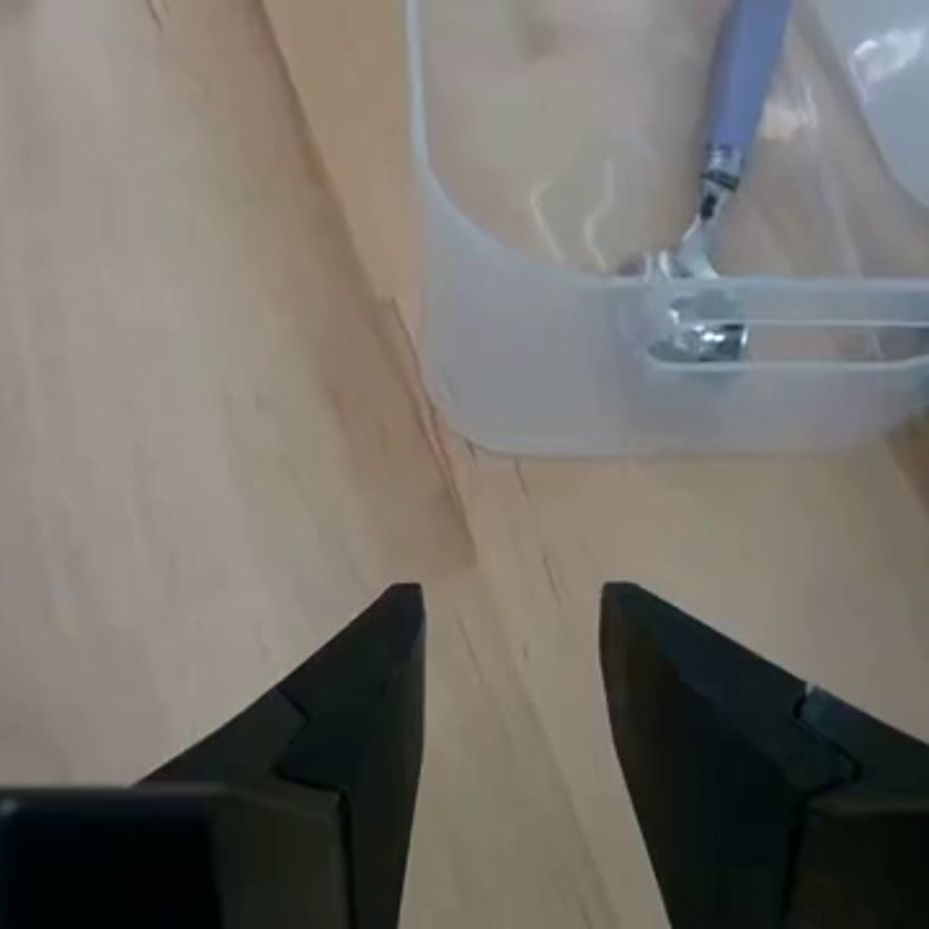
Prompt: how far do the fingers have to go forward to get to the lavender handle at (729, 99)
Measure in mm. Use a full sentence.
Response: Moving straight along its axis, the tool tip reaches the level of the lavender handle at (729, 99) after 170 millimeters.

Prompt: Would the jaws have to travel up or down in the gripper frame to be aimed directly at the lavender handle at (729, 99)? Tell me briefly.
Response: Go up.

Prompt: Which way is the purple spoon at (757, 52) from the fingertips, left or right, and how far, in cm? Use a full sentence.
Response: The lateral shift required before the jaws line up with the purple spoon at (757, 52) is 8.3 centimeters to the right.

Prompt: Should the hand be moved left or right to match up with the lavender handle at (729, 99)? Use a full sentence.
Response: The lateral correction needed for the lavender handle at (729, 99) is to the right.

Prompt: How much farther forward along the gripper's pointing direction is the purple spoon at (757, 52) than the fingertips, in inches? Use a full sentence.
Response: The axial distance from the jaws to the purple spoon at (757, 52) is 7.2 inches.

